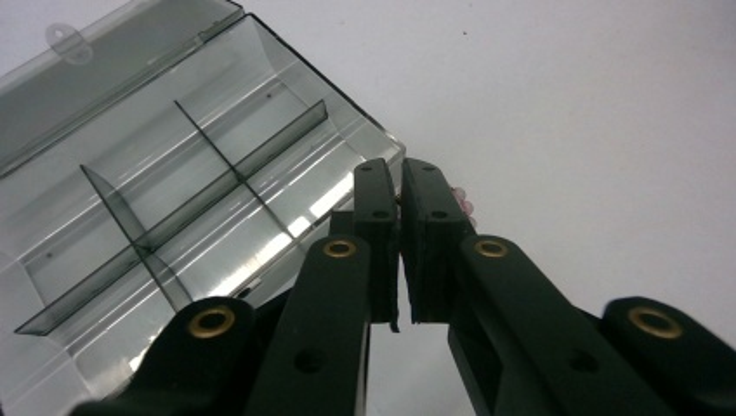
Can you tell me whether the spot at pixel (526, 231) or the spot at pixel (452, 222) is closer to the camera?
spot at pixel (452, 222)
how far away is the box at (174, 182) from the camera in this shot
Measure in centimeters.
21.5
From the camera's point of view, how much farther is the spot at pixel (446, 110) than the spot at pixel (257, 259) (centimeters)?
2.9
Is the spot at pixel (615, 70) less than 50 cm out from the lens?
Yes
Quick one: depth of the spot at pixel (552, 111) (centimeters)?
21.9
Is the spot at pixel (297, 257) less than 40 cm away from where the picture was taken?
Yes
